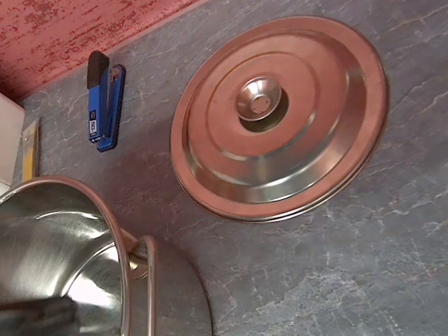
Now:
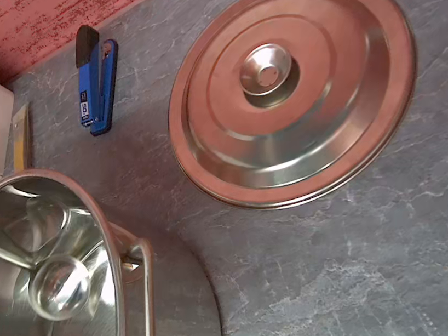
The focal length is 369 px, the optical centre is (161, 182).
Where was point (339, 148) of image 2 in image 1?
[321, 170]
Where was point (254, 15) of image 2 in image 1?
[250, 50]
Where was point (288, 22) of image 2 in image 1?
[280, 58]
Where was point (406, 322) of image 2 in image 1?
[375, 324]
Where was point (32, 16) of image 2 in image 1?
[47, 40]
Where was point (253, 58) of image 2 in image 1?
[248, 88]
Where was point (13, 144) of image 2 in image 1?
[23, 157]
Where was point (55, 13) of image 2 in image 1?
[68, 39]
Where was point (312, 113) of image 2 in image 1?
[298, 138]
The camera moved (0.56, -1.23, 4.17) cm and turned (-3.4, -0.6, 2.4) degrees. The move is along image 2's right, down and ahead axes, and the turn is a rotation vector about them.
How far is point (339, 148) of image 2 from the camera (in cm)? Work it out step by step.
Match in image 1: (321, 170)
Lens distortion: small
Corrected for the turn = (321, 170) rotated by (3.4, 0.6, -2.4) degrees = (325, 141)
Shift in x = 325 - 339 = -14 px
Pixels from centre = 325 - 161 = 164 px
Depth = (focal length · move right - pixels from centre · move ahead) / shift = (369 · 0.56 - 164 · 4.17) / (-14) = (206.64 - 683.88) / (-14) = -477.24 / (-14) = 34.1 cm
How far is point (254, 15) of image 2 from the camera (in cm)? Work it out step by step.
Match in image 1: (250, 50)
Lens distortion: small, but non-square pixels can throw off triangulation
Estimated depth ≈ 44.2 cm
